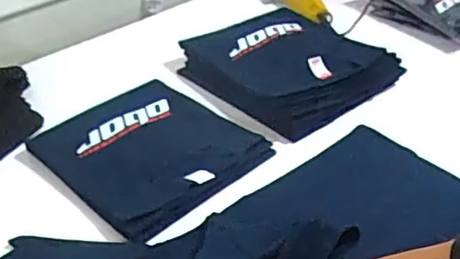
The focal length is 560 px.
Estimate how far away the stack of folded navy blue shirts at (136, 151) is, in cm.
94.9
